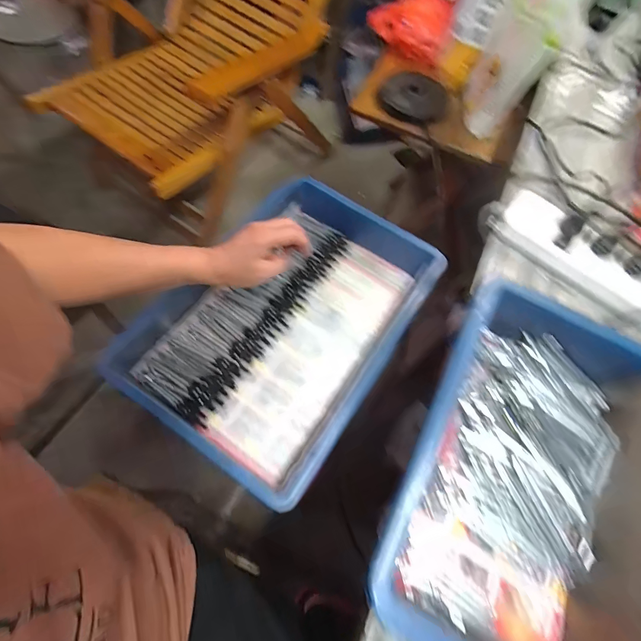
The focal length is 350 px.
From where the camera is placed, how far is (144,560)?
293 millimetres

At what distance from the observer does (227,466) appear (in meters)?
0.394

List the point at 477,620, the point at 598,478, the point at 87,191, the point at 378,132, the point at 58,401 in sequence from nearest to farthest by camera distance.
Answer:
the point at 477,620
the point at 598,478
the point at 58,401
the point at 87,191
the point at 378,132

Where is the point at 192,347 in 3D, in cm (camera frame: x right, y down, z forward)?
(-18.2, 3.8, 49.9)

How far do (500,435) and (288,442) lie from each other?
10.28 inches

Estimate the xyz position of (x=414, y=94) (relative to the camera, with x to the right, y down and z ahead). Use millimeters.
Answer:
(184, -441, 685)

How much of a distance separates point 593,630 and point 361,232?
543mm

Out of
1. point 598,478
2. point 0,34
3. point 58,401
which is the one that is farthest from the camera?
point 0,34

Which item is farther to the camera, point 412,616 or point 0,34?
point 0,34

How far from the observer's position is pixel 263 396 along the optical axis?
1.619ft

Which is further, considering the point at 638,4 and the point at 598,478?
the point at 638,4

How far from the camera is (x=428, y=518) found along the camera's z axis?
11.65 inches

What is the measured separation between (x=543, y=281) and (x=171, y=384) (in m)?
0.491

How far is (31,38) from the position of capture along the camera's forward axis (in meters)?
1.477

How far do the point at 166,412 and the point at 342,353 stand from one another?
252mm

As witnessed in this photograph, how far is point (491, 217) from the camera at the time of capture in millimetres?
453

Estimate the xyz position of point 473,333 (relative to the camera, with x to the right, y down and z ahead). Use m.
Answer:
(0.132, 0.011, 0.303)

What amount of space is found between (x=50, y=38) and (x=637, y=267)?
82.05 inches

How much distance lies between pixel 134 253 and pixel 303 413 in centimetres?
28.9

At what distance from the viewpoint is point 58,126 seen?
3.959 ft

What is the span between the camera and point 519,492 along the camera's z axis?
1.005 ft

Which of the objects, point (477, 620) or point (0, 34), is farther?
point (0, 34)

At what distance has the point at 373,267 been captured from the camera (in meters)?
0.605
